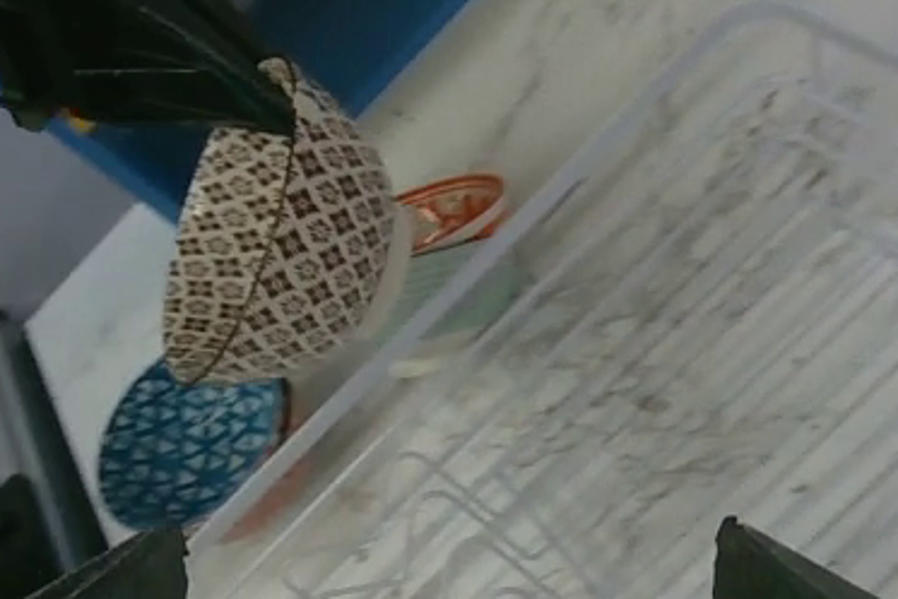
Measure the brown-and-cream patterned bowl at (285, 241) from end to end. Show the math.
Physical size ≈ 9.8 cm
Edge pixels: (218, 382), (347, 116)
Size in pixels = √((347 - 218)² + (382 - 116)²) = 296 px
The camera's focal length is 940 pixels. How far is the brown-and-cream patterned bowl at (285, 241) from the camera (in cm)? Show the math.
Depth = focal length · physical size / size in pixels = 940 · 9.8 / 296 = 31.1 cm
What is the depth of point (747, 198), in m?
0.462
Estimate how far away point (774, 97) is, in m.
0.478
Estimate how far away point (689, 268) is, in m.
0.461
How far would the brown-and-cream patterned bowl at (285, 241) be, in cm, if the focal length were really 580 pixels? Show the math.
Depth = focal length · physical size / size in pixels = 580 · 9.8 / 296 = 19.2 cm
